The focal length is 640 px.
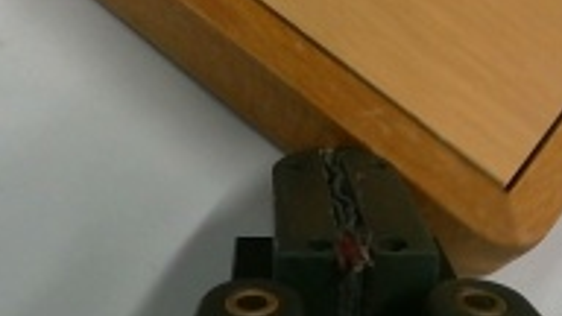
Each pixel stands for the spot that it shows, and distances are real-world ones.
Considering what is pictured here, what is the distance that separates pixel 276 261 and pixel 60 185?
0.057 metres

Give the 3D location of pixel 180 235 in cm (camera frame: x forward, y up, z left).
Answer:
(11.1, -1.4, 1.8)

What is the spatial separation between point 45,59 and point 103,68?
0.011m

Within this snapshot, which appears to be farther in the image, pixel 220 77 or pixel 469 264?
pixel 220 77

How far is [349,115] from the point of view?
0.099m

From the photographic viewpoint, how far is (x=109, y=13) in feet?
0.431

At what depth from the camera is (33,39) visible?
0.414 feet

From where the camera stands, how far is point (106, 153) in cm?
11.7

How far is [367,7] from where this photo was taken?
0.368ft

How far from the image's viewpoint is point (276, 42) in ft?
0.350

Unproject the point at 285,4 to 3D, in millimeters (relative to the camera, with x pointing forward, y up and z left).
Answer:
(110, 26, -1)

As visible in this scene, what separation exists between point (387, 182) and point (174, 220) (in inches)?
1.71

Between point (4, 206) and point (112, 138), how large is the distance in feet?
0.074

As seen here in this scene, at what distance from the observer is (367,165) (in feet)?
0.314

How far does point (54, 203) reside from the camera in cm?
11.1

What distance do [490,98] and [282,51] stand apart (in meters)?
0.035

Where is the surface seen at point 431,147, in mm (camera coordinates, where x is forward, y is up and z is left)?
(102, 2, -24)

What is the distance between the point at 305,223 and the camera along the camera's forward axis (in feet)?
0.255

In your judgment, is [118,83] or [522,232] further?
[118,83]

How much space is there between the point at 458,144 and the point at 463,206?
0.010 m
